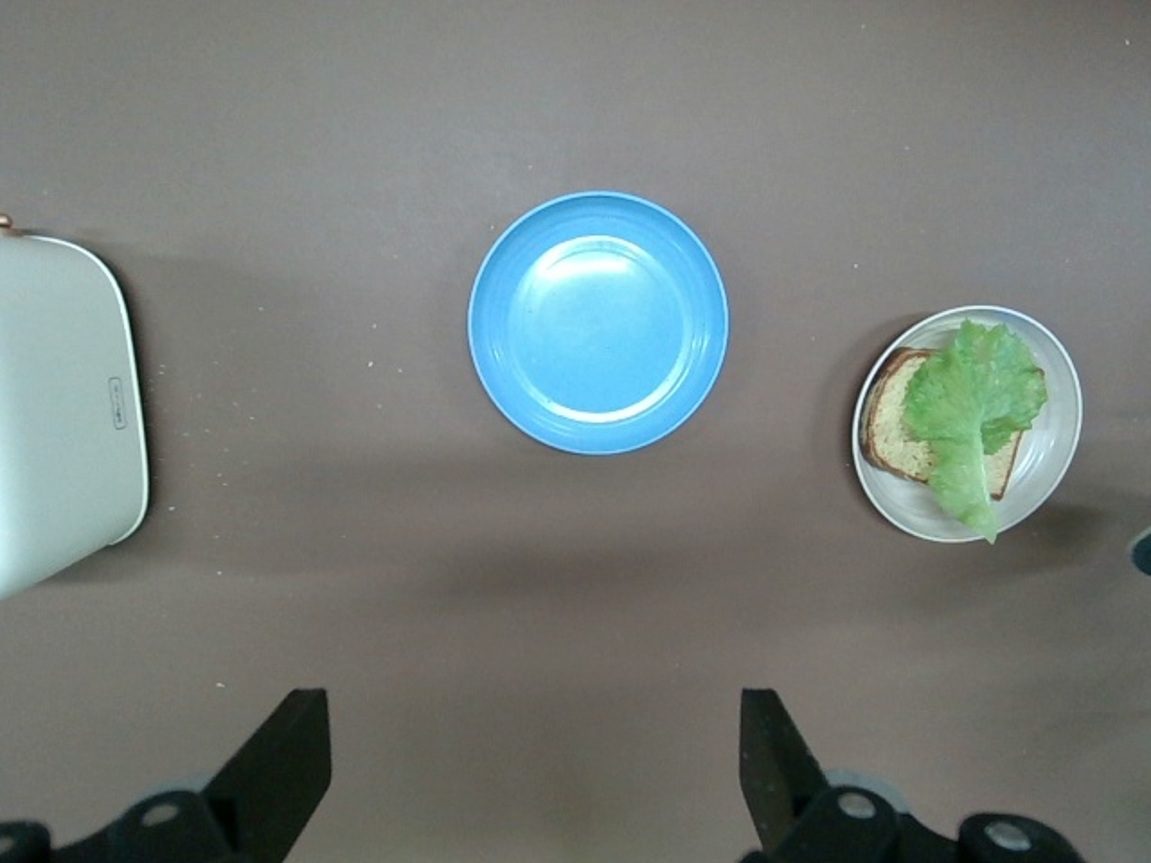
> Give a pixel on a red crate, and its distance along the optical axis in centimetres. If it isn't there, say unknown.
unknown
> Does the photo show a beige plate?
Yes
